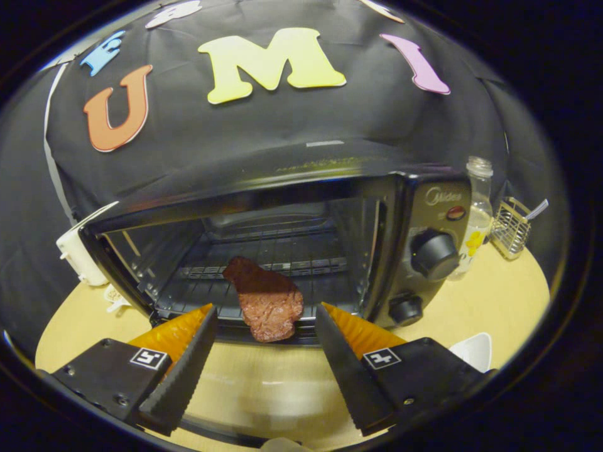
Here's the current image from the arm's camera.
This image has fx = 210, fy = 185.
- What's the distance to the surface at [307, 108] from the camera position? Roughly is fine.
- ~41 cm
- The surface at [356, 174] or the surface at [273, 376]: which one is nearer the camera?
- the surface at [356, 174]
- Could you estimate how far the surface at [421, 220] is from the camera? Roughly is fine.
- ~11 cm
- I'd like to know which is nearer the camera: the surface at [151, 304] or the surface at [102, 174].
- the surface at [151, 304]
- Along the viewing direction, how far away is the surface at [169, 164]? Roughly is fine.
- ~42 cm
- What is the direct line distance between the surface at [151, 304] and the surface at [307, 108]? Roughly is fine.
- ~53 cm
